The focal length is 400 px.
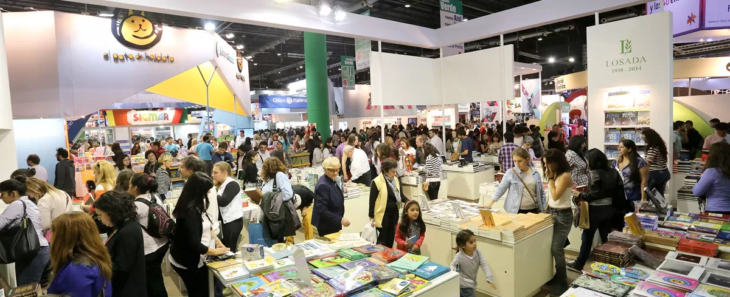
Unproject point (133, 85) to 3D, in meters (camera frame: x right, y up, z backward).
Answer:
(-4.62, 1.26, -7.90)

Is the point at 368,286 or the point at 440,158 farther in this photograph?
the point at 440,158

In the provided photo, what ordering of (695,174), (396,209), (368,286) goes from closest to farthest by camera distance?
(368,286), (396,209), (695,174)

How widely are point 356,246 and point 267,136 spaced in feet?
45.5

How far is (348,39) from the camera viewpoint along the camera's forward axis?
17953mm

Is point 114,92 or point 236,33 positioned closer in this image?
point 114,92

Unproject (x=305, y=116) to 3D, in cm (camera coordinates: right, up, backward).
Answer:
(-375, 200, -2500)

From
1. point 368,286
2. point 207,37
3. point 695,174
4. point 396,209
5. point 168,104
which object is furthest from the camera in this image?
point 168,104

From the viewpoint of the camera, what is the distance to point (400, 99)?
307 inches

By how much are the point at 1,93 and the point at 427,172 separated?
5134 millimetres

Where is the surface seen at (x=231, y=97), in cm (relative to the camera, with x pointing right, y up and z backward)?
(-428, 164, -1270)

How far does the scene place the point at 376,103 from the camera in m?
7.54

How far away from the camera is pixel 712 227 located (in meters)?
3.15

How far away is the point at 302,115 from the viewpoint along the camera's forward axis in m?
24.9

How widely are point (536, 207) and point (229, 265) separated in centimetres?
285

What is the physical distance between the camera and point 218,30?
51.3 ft

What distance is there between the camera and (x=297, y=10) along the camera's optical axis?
585 cm

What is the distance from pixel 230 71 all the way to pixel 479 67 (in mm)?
6697

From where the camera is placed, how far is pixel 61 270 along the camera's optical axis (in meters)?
2.03

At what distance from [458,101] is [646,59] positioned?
3271 mm

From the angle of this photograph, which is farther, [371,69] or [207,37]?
[207,37]

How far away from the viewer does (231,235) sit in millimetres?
3734

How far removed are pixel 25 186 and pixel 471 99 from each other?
6.97 metres
